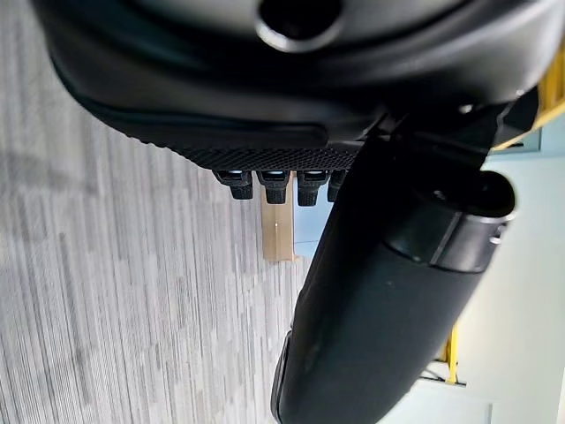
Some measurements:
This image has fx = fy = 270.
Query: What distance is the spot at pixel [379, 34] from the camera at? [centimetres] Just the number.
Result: 3.9
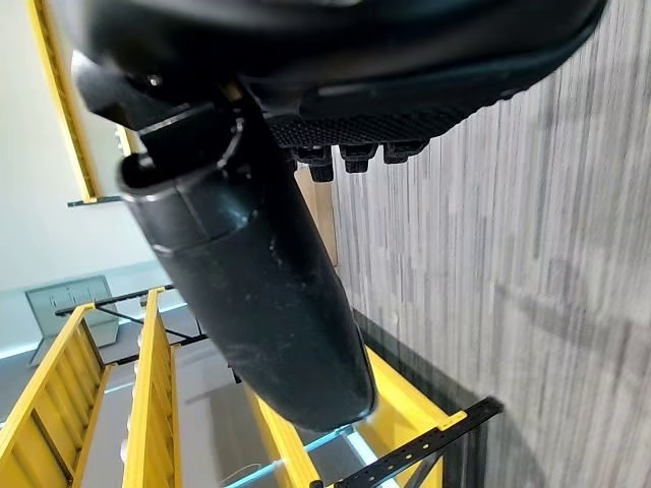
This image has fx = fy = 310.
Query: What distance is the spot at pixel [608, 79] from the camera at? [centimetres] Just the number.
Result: 49.4
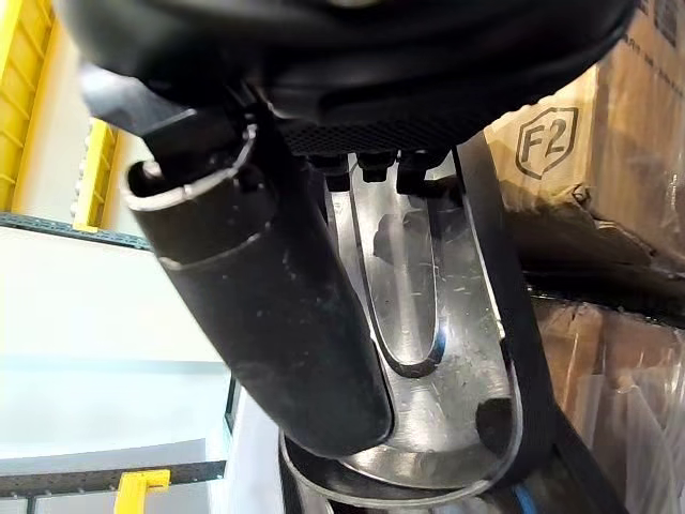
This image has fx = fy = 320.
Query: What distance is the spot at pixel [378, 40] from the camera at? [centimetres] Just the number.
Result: 4.3
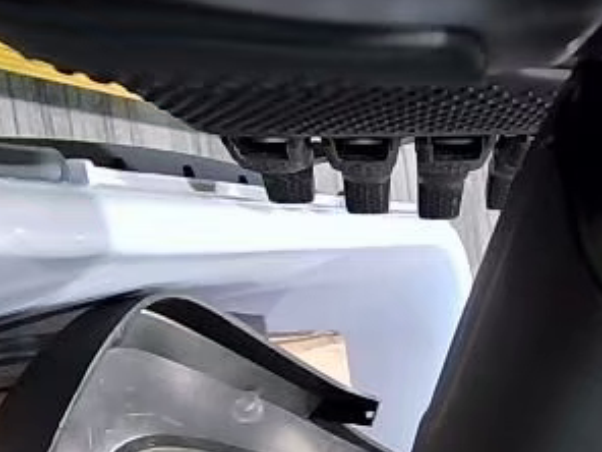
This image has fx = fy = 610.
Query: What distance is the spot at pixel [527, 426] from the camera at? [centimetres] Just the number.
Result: 6.2
